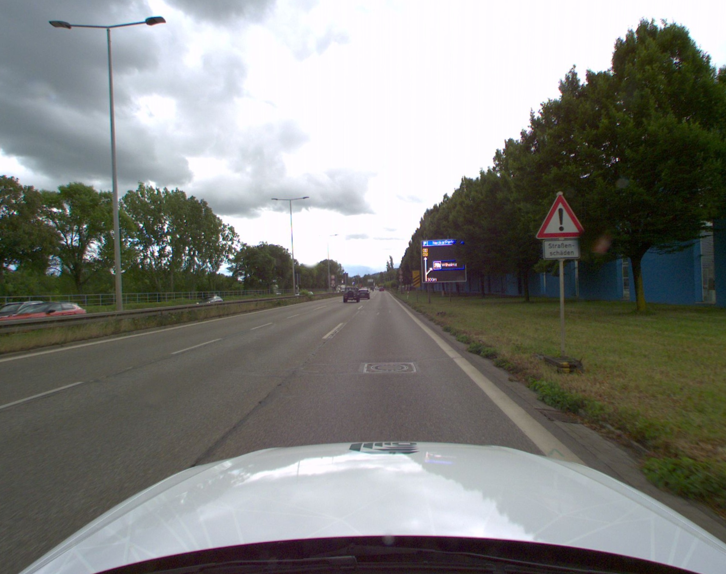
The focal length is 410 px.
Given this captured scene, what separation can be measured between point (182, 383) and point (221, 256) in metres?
76.2

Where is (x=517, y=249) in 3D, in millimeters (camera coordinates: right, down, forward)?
(9683, -2330, 25380)

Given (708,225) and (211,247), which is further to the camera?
(211,247)

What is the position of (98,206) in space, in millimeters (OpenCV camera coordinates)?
(-27997, -8443, 44771)

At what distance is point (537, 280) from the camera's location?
39472 millimetres

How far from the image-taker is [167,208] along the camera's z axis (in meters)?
60.0

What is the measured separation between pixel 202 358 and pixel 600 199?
554 inches

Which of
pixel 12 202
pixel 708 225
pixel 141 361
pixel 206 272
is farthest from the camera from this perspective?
pixel 206 272

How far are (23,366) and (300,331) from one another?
7748 millimetres

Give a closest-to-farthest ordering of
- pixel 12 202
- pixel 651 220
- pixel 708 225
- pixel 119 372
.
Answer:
pixel 119 372 → pixel 651 220 → pixel 708 225 → pixel 12 202

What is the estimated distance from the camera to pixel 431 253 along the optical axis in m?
34.5

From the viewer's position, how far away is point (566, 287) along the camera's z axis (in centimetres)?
3327

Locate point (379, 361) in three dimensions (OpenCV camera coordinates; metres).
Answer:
(0.35, 1.52, 8.45)

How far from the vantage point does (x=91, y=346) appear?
38.6 ft

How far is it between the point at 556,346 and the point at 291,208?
39.9 m

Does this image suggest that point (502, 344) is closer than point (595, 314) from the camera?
Yes

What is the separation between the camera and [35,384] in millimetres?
7084

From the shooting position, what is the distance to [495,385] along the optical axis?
617cm

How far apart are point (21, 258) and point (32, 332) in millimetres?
31725

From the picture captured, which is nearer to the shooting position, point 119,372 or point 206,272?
point 119,372

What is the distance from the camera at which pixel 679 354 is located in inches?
276

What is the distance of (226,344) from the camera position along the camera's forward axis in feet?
38.1

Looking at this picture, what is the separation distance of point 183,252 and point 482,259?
52.6m
